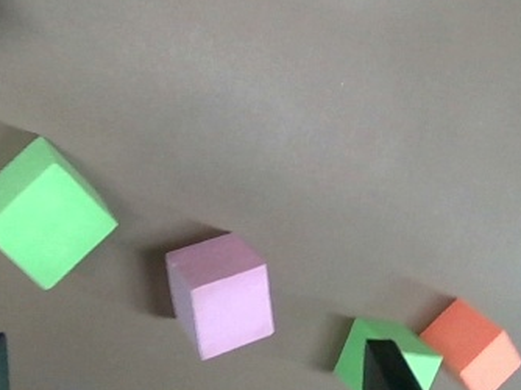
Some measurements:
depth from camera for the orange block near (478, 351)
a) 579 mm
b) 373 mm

a) 579 mm

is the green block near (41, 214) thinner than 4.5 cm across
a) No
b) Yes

a) No

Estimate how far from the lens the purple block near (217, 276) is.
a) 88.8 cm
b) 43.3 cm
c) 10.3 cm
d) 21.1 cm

b) 43.3 cm

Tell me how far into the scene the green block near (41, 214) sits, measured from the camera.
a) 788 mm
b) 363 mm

b) 363 mm

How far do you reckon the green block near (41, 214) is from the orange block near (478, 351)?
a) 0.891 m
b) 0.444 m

b) 0.444 m

